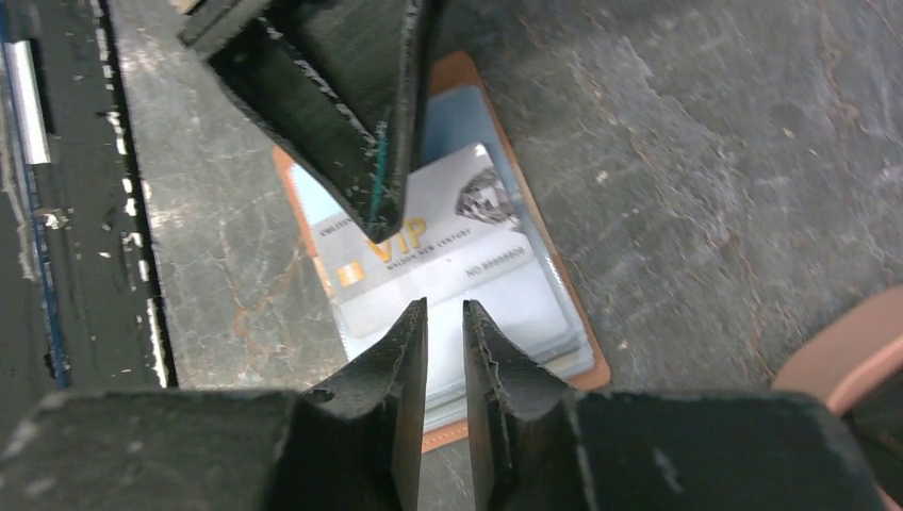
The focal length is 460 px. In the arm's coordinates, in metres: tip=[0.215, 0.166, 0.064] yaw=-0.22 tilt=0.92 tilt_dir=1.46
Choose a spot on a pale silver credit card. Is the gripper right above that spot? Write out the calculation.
Pale silver credit card: at (459, 245)
Spot straight below the gripper: (459, 300)
Offset right in the picture ≈ 0.000 m
Offset up in the picture ≈ 0.024 m
Picture right, in the arm's axes = (cos(yaw), sin(yaw)) = (cos(-0.22), sin(-0.22)) = (0.976, -0.218)
Picture up, in the arm's axes = (-sin(yaw), cos(yaw)) = (0.218, 0.976)
Move = offset right * picture right + offset up * picture up = 0.000 * (0.976, -0.218) + 0.024 * (0.218, 0.976) = (0.005, 0.023) m
Target = tip + move = (0.215, 0.166) + (0.005, 0.023) = (0.220, 0.189) m
Distance to move = sqrt(0.005^2 + 0.023^2) = 0.024 m
Lined up (within 0.02 m)? 0.024 >= 0.02, so no
